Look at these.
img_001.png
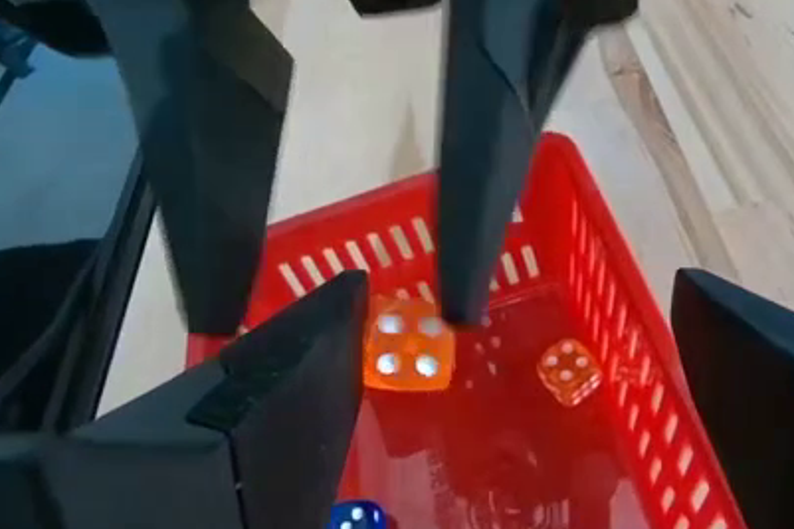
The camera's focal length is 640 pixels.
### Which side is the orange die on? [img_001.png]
Right.

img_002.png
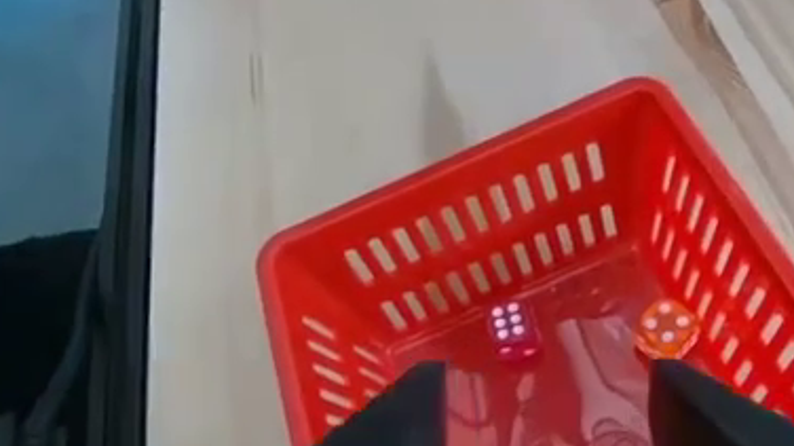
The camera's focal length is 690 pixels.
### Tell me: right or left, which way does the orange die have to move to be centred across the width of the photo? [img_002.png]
Left.

